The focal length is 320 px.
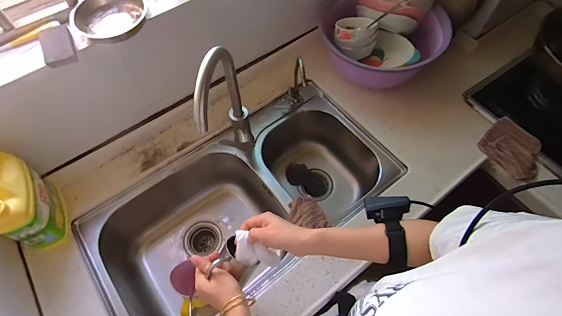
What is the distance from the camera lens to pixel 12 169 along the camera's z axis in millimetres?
595

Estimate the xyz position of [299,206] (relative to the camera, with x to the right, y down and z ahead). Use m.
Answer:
(0.045, 0.116, 0.772)

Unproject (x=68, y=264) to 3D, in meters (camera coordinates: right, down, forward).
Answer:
(-0.455, 0.228, 0.689)

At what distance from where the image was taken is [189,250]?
0.91 metres

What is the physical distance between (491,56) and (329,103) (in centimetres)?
49.5

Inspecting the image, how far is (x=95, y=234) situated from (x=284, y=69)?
64.1 centimetres

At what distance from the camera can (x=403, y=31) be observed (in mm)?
876

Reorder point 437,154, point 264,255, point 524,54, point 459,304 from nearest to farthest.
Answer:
point 459,304 < point 264,255 < point 437,154 < point 524,54

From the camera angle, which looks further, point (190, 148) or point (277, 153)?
point (277, 153)

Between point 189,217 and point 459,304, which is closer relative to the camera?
point 459,304

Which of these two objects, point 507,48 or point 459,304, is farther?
point 507,48

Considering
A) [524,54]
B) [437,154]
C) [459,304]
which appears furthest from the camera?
[524,54]

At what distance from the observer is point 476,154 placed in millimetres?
798

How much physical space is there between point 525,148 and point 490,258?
2.166 feet

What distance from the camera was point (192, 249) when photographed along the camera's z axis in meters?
0.92

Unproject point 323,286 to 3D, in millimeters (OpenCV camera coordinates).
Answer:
(87, 266, 667)

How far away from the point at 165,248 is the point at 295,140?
19.41 inches

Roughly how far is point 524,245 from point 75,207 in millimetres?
841

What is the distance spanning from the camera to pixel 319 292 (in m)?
0.66

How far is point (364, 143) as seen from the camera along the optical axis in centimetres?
87.6

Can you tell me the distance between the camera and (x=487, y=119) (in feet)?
2.76

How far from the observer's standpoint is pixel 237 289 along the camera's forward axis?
1.687 ft

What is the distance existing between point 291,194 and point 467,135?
50.1 cm
